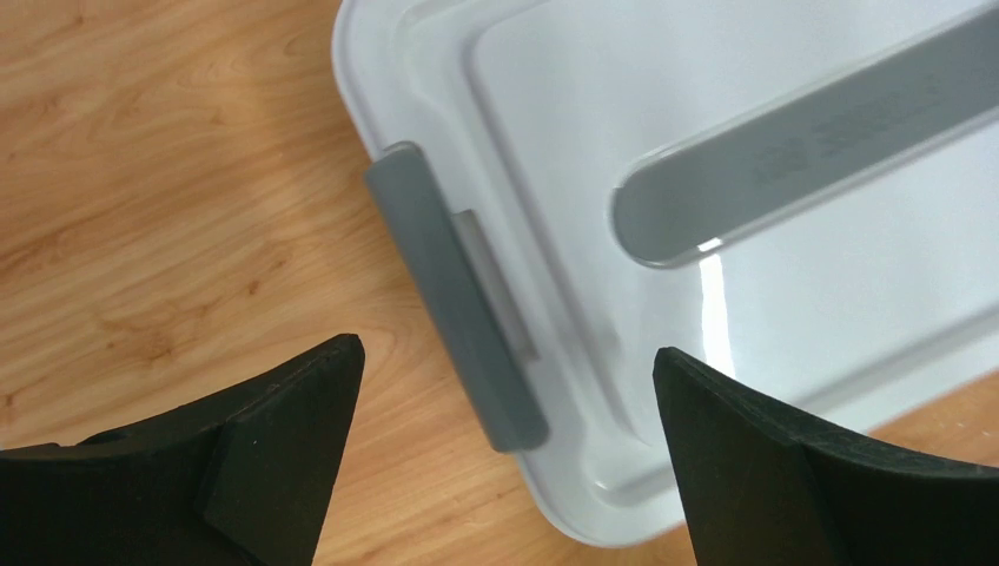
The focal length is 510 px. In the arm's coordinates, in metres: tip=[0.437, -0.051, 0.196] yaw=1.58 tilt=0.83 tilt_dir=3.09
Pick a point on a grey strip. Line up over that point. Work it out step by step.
Grey strip: at (729, 179)
Going straight down, the gripper lands at: (503, 342)
Offset right in the picture ≈ 0.071 m
Offset up in the picture ≈ 0.053 m
Picture right, in the arm's axes = (cos(yaw), sin(yaw)) = (cos(1.58), sin(1.58)) = (-0.009, 1.000)
Picture up, in the arm's axes = (-sin(yaw), cos(yaw)) = (-1.000, -0.009)
Move = offset right * picture right + offset up * picture up = 0.071 * (-0.009, 1.000) + 0.053 * (-1.000, -0.009) = (-0.054, 0.071) m
Goal = tip + move = (0.437, -0.051) + (-0.054, 0.071) = (0.383, 0.020) m
Distance to move = sqrt((-0.054)^2 + 0.071^2) = 0.089 m
Lined up already (within 0.02 m)? 0.089 >= 0.02, so no
